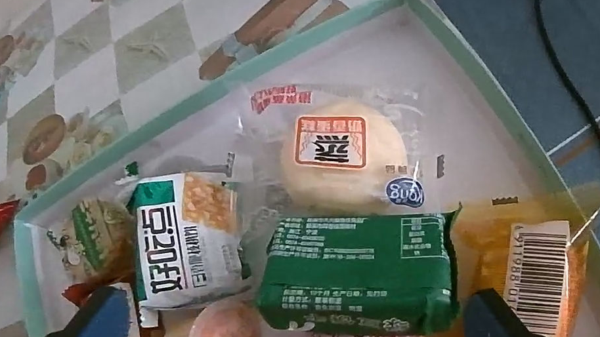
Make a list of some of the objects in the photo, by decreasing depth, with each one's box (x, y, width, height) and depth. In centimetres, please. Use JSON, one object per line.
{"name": "white green snack bag", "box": [129, 172, 120, 155], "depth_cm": 17.9}
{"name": "green snack package", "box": [257, 213, 203, 122], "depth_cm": 14.0}

